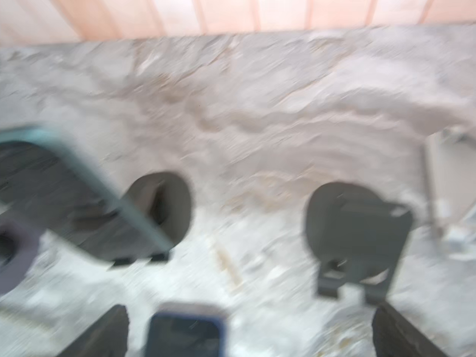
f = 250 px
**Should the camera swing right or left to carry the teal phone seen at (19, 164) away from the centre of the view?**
Right.

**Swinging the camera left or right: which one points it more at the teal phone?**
Left.

